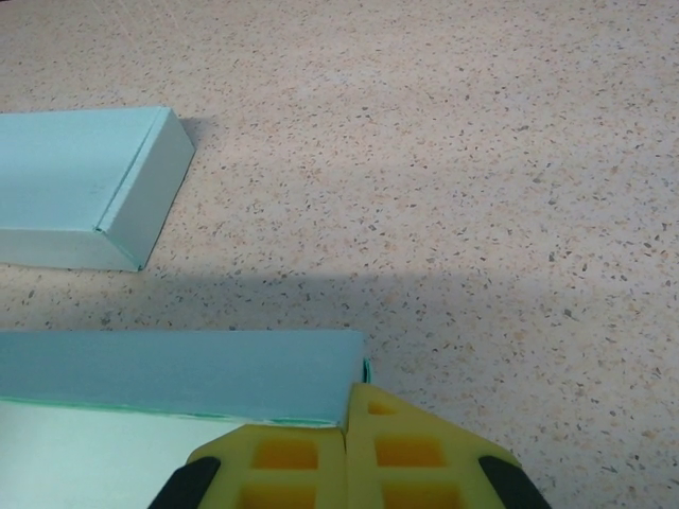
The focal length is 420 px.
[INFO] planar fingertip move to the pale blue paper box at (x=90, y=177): Left: 153 mm and up: 6 mm
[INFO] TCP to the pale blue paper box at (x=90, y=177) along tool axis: 176 mm
